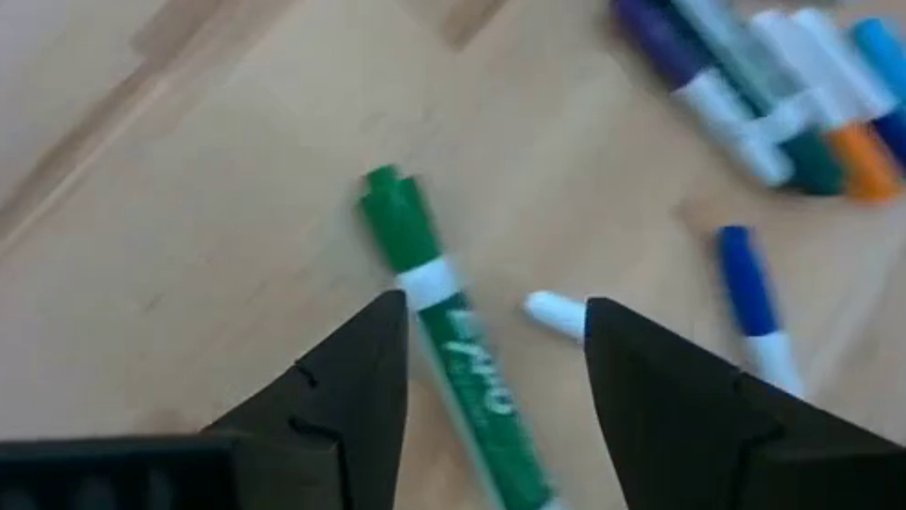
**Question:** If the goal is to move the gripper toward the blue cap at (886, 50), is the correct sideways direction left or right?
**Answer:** right

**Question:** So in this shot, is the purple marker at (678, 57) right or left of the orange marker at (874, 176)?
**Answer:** left

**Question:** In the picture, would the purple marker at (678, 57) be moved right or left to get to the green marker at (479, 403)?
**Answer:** left

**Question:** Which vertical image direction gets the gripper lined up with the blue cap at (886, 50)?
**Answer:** up

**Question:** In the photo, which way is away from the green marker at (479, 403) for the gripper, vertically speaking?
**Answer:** up

